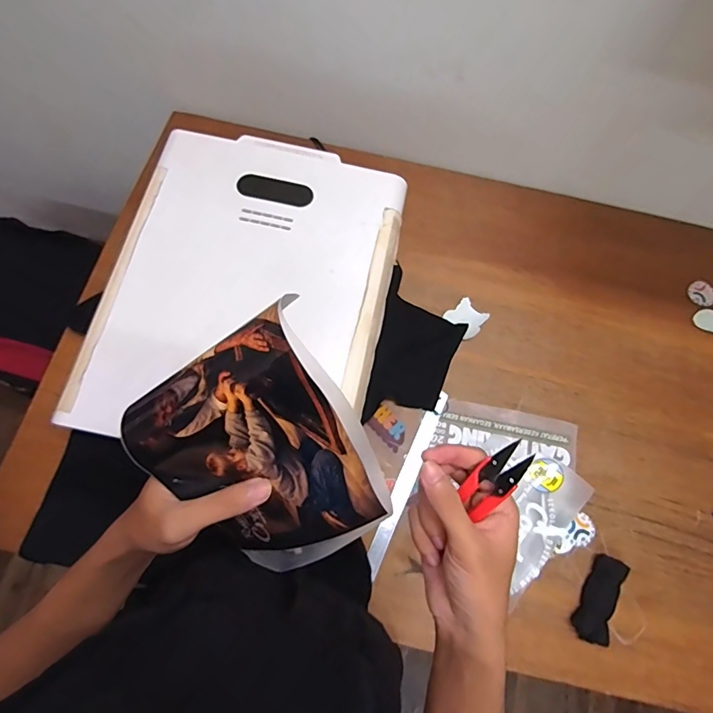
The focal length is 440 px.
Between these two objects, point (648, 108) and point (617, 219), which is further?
point (617, 219)

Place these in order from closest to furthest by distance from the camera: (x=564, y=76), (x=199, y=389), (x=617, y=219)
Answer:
(x=199, y=389), (x=564, y=76), (x=617, y=219)

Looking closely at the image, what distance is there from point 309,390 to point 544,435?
0.66 meters

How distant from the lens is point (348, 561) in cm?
70.2

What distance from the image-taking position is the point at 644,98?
839 millimetres

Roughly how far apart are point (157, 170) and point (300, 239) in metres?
0.26

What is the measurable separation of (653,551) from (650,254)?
58.4 cm

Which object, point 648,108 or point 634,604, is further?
point 648,108

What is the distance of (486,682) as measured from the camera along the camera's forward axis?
1.014 feet

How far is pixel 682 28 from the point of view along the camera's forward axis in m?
0.74

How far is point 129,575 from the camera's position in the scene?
338 millimetres

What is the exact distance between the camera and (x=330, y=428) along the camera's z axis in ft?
0.90

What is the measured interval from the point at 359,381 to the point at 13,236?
1.03 metres

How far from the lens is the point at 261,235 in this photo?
0.69 meters

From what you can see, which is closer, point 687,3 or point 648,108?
point 687,3

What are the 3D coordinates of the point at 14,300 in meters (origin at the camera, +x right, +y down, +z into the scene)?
(-0.857, -0.140, 1.113)

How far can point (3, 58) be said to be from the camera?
119.6cm

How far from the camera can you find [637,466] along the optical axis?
2.579 feet

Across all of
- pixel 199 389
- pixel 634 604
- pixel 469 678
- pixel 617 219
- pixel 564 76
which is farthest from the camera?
pixel 617 219

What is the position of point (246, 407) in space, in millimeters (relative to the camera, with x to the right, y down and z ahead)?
(-65, 30, 260)

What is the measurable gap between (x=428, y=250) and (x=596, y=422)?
455mm

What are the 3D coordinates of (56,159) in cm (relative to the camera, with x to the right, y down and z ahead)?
(-103.1, -67.6, 152.6)

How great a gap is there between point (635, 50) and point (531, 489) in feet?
2.57
